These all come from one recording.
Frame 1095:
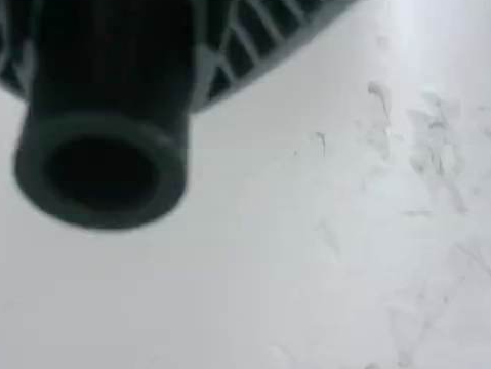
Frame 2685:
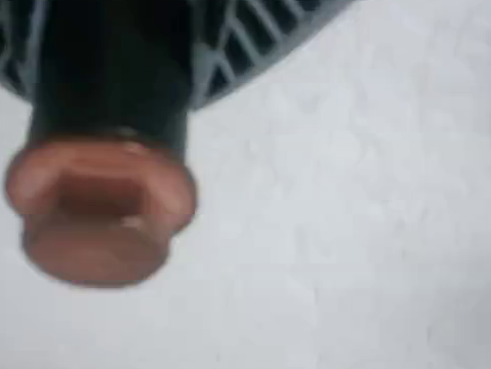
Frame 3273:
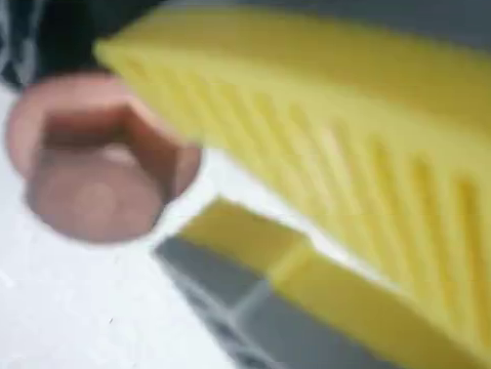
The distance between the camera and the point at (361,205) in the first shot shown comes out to 255 millimeters.
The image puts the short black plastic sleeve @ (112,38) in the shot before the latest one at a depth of 100 millimeters.
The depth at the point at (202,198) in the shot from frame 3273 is 311 millimeters.
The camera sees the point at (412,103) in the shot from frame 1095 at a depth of 239 millimeters.
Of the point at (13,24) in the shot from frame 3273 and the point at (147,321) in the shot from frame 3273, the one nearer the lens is the point at (13,24) in the shot from frame 3273.
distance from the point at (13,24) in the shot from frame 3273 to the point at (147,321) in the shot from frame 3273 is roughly 215 millimeters
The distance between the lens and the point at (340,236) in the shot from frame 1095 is 260 millimeters.
